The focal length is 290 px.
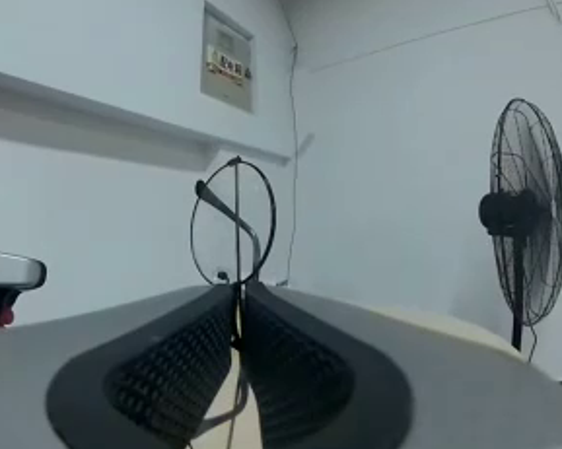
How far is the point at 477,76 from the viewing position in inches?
56.24

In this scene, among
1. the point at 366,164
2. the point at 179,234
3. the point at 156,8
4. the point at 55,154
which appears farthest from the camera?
the point at 366,164

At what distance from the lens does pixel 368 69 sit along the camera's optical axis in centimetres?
175.1

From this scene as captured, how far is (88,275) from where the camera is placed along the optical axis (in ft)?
3.22

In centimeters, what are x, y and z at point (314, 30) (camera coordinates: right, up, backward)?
(28.7, 144.7, -191.0)

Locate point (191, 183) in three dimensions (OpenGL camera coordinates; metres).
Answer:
(-0.444, 0.193, -1.419)

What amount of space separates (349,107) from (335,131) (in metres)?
0.18

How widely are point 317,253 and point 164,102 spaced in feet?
4.51

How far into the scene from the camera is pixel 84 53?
0.74m

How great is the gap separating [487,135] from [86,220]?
199.2 cm

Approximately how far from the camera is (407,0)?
1546 millimetres

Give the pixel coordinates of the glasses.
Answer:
(234,224)

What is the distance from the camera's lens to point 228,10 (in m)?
1.40

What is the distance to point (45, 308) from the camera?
0.84 metres

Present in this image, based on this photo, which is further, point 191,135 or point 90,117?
point 191,135

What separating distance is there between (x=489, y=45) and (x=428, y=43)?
37.0cm

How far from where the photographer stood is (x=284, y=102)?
1.92m

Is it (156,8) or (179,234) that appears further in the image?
(179,234)
